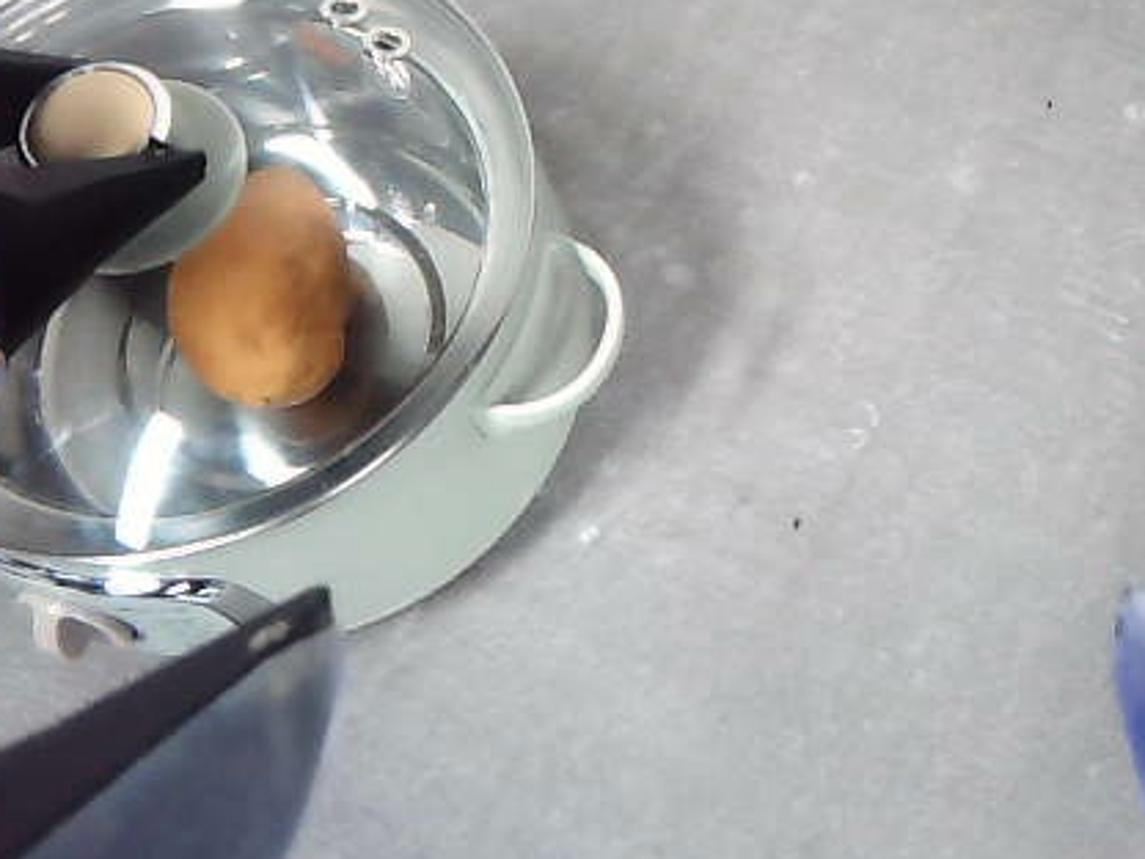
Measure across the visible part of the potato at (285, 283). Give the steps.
Actual size ≈ 7.8 cm
Endpoints: (205, 382), (338, 221)
Size in pixels = √((338 - 205)² + (382 - 221)²) = 209 px
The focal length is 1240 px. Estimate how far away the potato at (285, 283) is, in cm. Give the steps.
Distance from the camera = focal length · actual size / size in pixels = 1240 · 7.8 / 209 = 46.3 cm
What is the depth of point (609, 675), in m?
0.488
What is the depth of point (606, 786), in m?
0.472
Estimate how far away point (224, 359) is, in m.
0.447
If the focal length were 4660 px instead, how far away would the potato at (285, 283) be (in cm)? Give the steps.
Distance from the camera = focal length · actual size / size in pixels = 4660 · 7.8 / 209 = 173.9 cm
